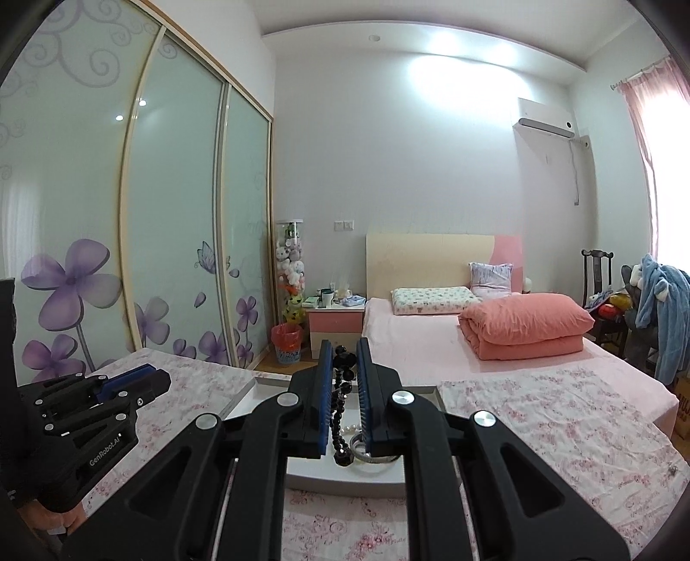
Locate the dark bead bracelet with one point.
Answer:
(338, 410)

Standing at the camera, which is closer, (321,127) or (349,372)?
(349,372)

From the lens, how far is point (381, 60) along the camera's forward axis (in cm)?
202.7

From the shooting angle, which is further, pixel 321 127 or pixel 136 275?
pixel 321 127

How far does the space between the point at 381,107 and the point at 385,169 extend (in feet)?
2.164

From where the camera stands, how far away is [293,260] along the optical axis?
223.2 centimetres

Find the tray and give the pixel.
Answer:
(245, 398)

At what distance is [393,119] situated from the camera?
2.132 meters

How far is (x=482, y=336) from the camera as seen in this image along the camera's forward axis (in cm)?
114.1

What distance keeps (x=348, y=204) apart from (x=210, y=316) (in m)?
1.487

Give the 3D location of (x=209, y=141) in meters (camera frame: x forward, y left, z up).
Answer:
(1.387, 0.872, 0.895)

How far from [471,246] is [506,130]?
1.305 m

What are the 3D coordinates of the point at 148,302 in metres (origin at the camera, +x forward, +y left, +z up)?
(0.989, 0.910, -0.102)

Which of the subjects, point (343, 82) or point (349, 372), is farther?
point (343, 82)

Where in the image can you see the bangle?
(371, 452)

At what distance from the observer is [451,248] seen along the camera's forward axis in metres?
2.175

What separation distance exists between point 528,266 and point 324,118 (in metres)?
2.434

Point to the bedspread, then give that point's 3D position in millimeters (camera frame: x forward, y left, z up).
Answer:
[538, 415], at (306, -316, -220)

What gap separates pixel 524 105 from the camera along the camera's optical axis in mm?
1767

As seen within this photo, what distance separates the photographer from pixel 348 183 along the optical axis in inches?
89.74

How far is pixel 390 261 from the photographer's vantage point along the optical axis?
2.257 m
